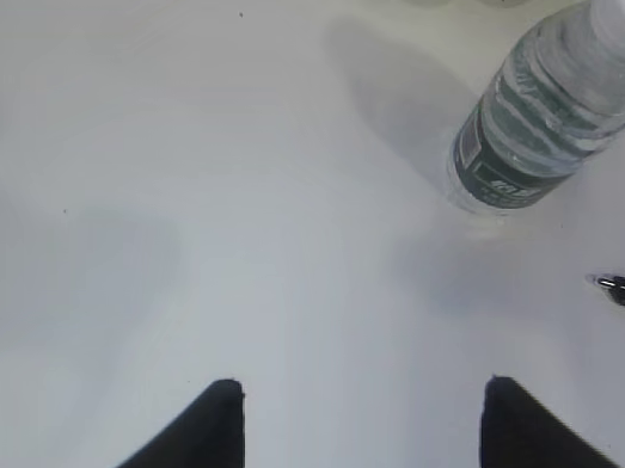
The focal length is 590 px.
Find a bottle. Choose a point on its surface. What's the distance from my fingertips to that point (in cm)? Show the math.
Where the fingertips would meet: at (364, 421), depth ≈ 12.0 cm
Bottle: at (574, 81), depth ≈ 21.6 cm
Forward = object depth - fingertip depth = 21.6 - 12.0 = 9.6 cm
Right of the fingertips ≈ 7.8 cm
Down from the fingertips ≈ -9.9 cm
Distance = sqrt(forward^2 + right^2 + down^2) = sqrt(9.6^2 + 7.8^2 + (-9.9)^2) = 15.8 cm
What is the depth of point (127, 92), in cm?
34.0
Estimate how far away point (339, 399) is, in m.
0.32
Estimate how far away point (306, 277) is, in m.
0.33
